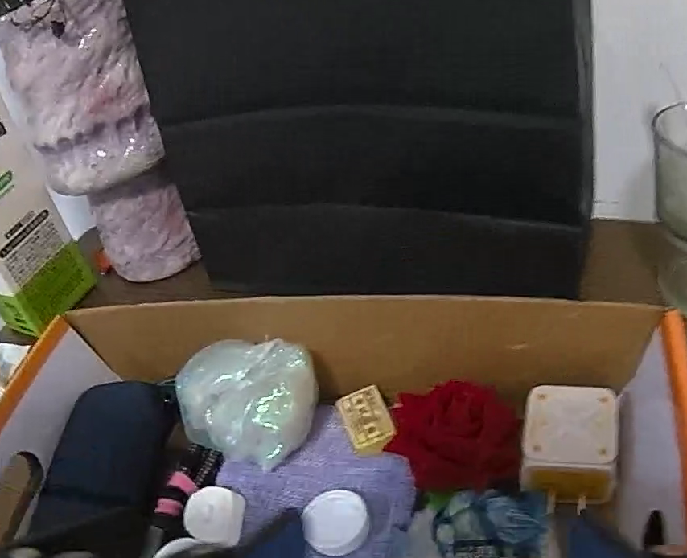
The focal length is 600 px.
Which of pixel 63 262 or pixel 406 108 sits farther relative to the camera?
pixel 63 262

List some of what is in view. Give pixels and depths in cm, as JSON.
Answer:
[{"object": "open cardboard box", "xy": [359, 322], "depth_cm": 27.0}, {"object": "black paper bag", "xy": [351, 41], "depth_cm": 27.9}]

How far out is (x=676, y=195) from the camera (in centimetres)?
26.4

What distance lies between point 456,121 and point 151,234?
25.1 cm

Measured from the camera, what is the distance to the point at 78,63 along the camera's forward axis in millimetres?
339

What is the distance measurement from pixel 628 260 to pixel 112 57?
35.5 cm

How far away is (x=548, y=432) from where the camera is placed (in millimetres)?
228

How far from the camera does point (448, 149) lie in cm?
29.2

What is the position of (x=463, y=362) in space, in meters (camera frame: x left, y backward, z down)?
(-0.054, -0.265, 0.037)

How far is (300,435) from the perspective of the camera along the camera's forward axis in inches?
10.29

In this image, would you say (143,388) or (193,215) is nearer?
(143,388)

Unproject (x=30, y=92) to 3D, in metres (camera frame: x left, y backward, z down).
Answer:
(0.212, -0.350, -0.131)

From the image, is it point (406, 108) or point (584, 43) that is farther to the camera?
point (406, 108)

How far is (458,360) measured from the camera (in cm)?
26.6

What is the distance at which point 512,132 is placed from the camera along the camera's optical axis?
26.9cm

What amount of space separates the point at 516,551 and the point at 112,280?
1.285ft

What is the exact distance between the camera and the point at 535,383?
25.9 cm

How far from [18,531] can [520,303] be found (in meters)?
0.277
